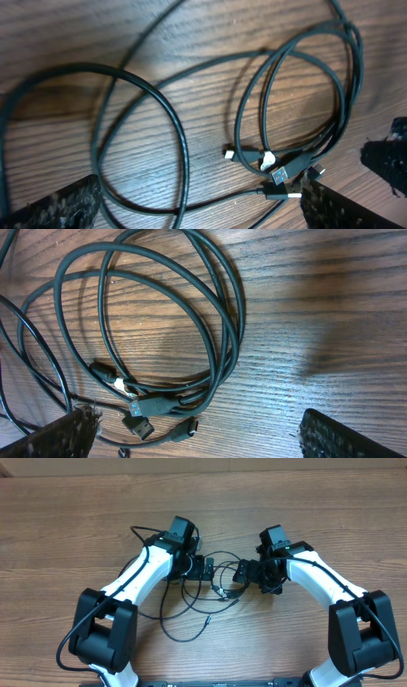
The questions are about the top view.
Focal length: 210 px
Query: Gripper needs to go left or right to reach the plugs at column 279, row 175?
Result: right
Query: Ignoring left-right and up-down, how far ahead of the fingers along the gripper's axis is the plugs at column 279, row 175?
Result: around 6.3 cm
